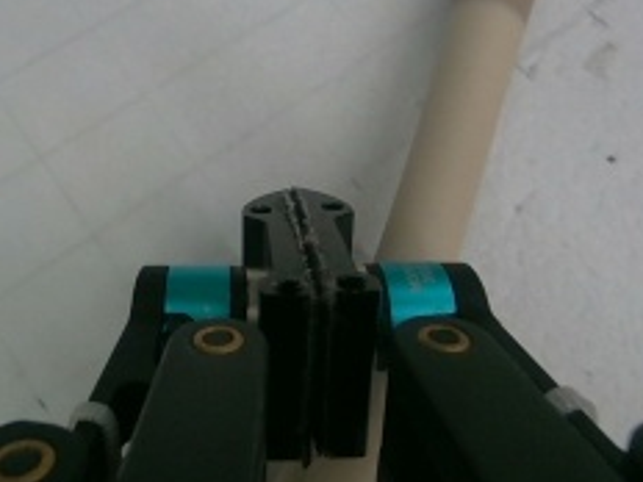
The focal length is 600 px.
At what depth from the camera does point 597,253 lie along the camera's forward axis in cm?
12.8

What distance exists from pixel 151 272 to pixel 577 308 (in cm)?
8.5

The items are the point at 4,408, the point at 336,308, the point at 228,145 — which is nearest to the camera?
the point at 336,308

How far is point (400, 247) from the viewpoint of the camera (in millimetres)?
102

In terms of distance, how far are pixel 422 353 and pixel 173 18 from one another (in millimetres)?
94

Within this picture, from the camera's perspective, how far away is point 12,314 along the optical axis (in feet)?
0.337

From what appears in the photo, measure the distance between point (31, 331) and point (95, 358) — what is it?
0.013 m

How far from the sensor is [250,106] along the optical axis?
123 millimetres

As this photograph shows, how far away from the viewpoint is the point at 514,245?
0.125 m

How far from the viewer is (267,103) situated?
12.4cm

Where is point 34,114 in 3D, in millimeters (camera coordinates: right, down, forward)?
(-58, -25, 114)

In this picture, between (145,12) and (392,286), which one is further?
(145,12)

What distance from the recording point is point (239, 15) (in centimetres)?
12.8

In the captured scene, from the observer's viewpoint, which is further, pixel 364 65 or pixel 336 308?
pixel 364 65

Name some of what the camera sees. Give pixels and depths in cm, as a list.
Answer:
- stick (458, 109): 12.4 cm

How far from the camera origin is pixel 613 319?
0.124 m

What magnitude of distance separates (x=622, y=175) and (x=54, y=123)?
0.117 meters

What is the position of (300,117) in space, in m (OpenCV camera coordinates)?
(-0.005, -0.025, 0.124)
